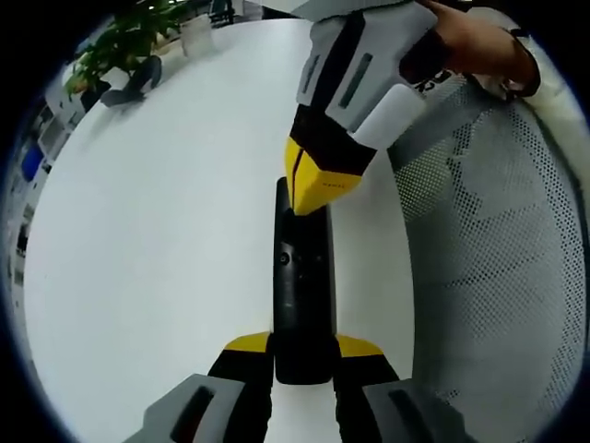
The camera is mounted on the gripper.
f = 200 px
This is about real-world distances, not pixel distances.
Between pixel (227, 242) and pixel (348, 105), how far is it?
~125 mm

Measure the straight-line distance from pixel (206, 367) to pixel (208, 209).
They're about 130 mm apart.

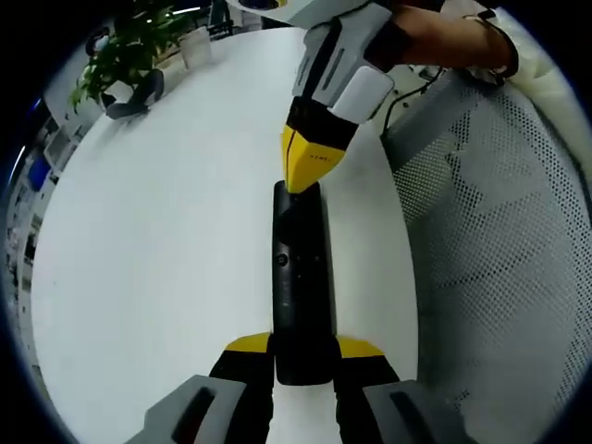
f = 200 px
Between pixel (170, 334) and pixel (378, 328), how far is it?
~167 mm

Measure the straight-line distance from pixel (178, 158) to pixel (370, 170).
They're about 221 mm apart.

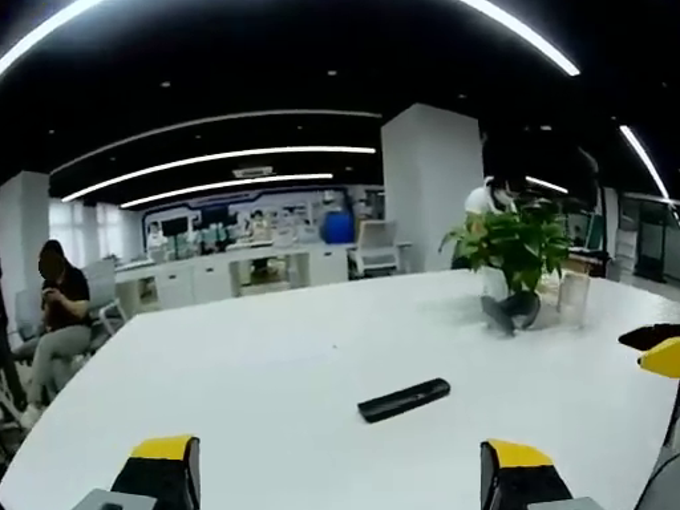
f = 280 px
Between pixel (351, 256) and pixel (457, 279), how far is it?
~1818 mm

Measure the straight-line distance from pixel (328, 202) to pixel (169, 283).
They're about 2784 mm apart.

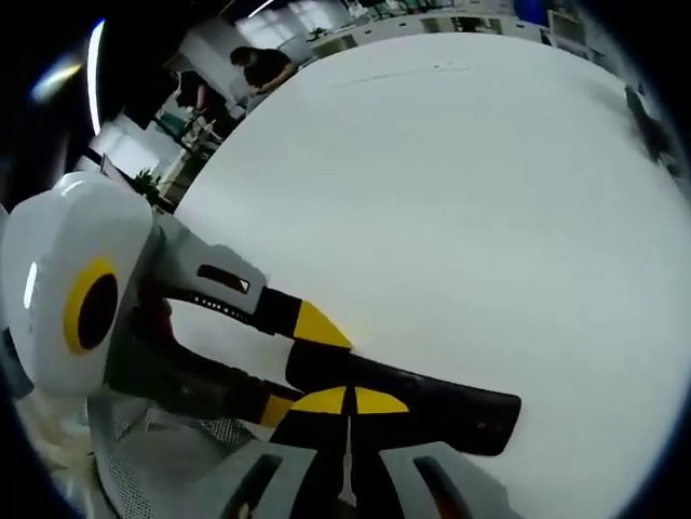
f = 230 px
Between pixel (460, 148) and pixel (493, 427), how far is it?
~228 mm

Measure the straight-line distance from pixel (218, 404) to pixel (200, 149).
They're about 2160 mm apart.

